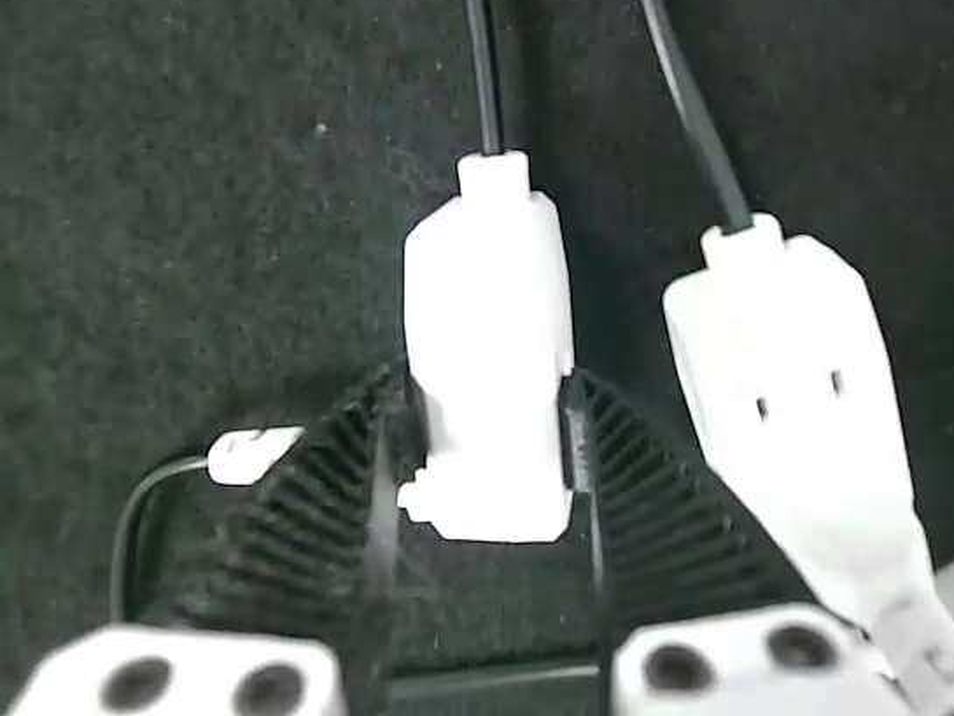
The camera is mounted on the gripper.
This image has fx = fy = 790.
### With the gripper opened to 2 in, will the white plug seen at 489,280 fit between the fingers?
Yes

### What's the camera's distance to the white plug seen at 489,280? Round it.
5 in

### Figure out the length of the white plug seen at 489,280. Round it.
2 in

### What's the range from the camera to the outlet socket seen at 799,384? Round it.
5 in

